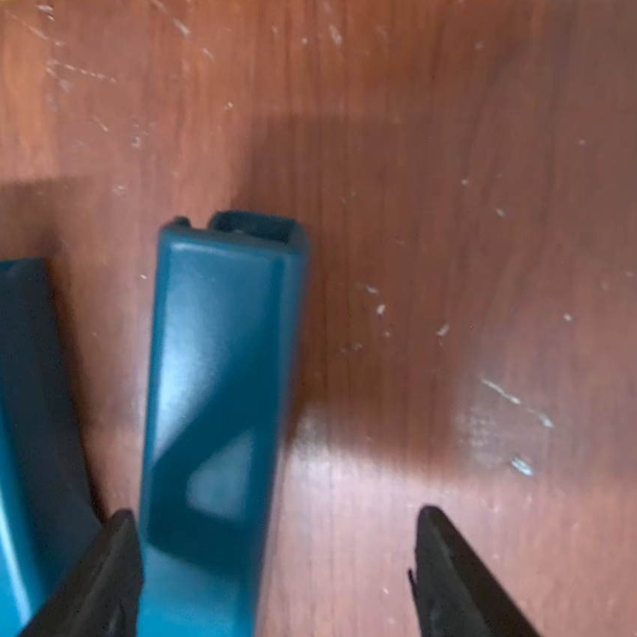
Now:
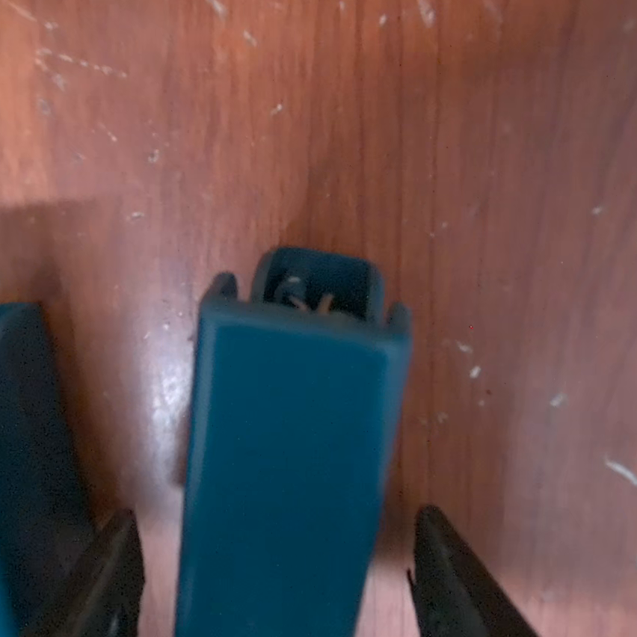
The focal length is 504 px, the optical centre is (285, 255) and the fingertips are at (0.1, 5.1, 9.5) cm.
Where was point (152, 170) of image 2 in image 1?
[134, 153]
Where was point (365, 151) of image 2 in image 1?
[294, 137]
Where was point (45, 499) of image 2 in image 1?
[47, 408]
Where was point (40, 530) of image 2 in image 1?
[43, 435]
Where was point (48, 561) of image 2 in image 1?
[48, 464]
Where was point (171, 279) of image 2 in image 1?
[147, 239]
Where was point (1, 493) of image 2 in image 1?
[13, 394]
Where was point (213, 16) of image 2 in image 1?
[181, 37]
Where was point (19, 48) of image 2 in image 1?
[35, 59]
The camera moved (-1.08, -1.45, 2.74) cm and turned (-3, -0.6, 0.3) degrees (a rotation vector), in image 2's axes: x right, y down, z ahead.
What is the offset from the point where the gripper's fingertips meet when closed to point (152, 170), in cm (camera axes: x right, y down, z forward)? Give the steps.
In image 1: (134, 153)
Lens distortion: small, but non-square pixels can throw off triangulation
Estimated depth ≈ 9.3 cm
Right of the camera = (x - centre x) × depth / focal length = (152 - 285) × 9.3 / 504 = -2.5 cm
Down from the camera = (y - centre y) × depth / focal length = (170 - 255) × 9.3 / 504 = -1.6 cm
From the fingertips = (right, down, depth) - fingertips = (-2.5, -1.6, 9.3) - (0.1, 5.1, 9.5) = (-2.6, -6.7, -0.2) cm
Between the fingers? no
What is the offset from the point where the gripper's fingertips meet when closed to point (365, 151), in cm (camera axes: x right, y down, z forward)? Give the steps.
In image 1: (294, 137)
Lens distortion: small
Without the rotation = (294, 137) rotated by (3, 0.6, -0.3) degrees = (299, 109)
Shift in x = 299 - 365 = -66 px
Pixels from centre = 299 - 285 = 14 px
Depth = (focal length × move right - pixels from centre × move ahead) / shift = (504 × (-1.08) - 14 × 2.74) / (-66) = (-544.32 - 38.36) / (-66) = -582.68 / (-66) = 8.8 cm
Right of the camera = (x - centre x) × depth / focal length = (365 - 285) × 8.8 / 504 = 1.4 cm
Down from the camera = (y - centre y) × depth / focal length = (151 - 255) × 8.8 / 504 = -1.8 cm
From the fingertips = (right, down, depth) - fingertips = (1.4, -1.8, 8.8) - (0.1, 5.1, 9.5) = (1.3, -6.9, -0.7) cm
Between the fingers? no
